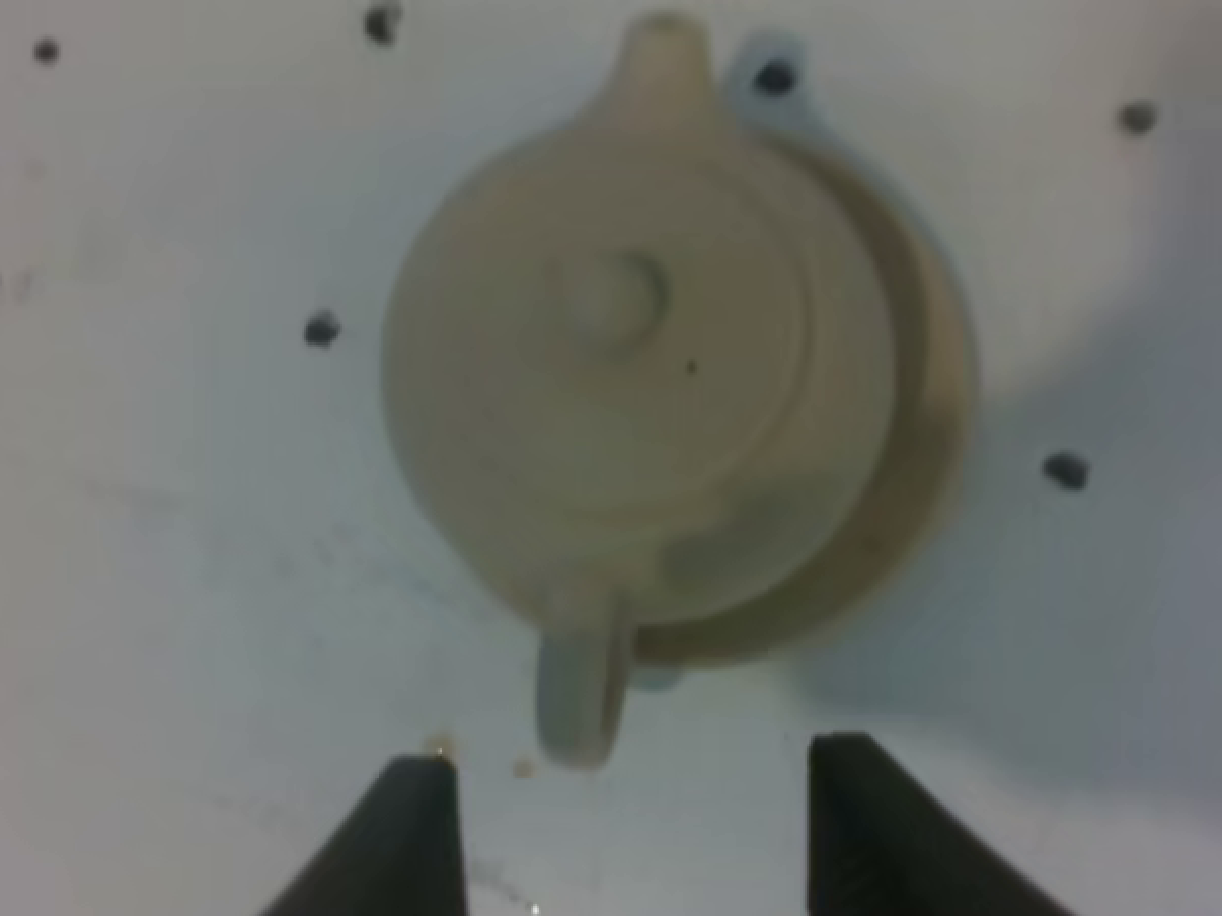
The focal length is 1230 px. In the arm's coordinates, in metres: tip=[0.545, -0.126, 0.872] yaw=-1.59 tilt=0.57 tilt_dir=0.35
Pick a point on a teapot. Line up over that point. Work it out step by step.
Teapot: pixel (635, 365)
Going straight down, the gripper lands at: (711, 721)
Offset right in the picture ≈ -0.004 m
Offset up in the picture ≈ 0.056 m
Picture right, in the arm's axes = (cos(yaw), sin(yaw)) = (cos(-1.59), sin(-1.59)) = (-0.019, -1.000)
Picture up, in the arm's axes = (-sin(yaw), cos(yaw)) = (1.000, -0.019)
Move = offset right × picture right + offset up × picture up = -0.004 × (-0.019, -1.000) + 0.056 × (1.000, -0.019) = (0.056, 0.003) m
Target = tip + move = (0.545, -0.126) + (0.056, 0.003) = (0.601, -0.123) m
Length of the move = √(0.056² + 0.003²) = 0.056 m
Lined up before moving (within 0.02 m)? 0.056 ≥ 0.02, so no
